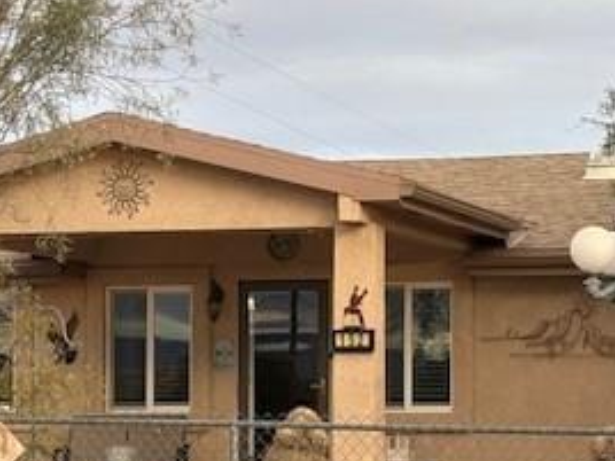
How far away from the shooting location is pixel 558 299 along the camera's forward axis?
16566mm

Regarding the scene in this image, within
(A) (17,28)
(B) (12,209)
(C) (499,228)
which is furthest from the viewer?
(C) (499,228)

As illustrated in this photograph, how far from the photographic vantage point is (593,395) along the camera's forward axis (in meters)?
16.5

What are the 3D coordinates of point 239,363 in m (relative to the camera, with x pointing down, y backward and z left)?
(1.42, -17.49, 0.72)

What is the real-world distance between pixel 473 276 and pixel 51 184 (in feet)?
16.2

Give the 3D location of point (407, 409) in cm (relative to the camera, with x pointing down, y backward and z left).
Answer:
(186, -1700, -104)

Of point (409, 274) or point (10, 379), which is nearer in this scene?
point (10, 379)

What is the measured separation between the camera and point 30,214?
1402cm

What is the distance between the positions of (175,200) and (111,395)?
14.4ft

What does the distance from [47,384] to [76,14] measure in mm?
3113

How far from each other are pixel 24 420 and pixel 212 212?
4.65 metres

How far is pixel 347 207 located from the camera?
13.4m

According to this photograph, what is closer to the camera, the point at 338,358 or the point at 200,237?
the point at 338,358

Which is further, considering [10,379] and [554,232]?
[554,232]

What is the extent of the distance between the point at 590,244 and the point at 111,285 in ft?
22.8

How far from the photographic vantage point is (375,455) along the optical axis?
13600 millimetres

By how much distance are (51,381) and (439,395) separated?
20.0 ft

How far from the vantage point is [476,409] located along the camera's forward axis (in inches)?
661

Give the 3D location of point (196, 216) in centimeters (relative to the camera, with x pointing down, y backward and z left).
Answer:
(-11, -1397, 94)

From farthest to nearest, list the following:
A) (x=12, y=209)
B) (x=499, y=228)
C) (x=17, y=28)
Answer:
(x=499, y=228), (x=12, y=209), (x=17, y=28)

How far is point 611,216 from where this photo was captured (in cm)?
1712

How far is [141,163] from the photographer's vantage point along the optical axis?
13912 mm

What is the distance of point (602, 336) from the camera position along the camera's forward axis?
16.4 meters
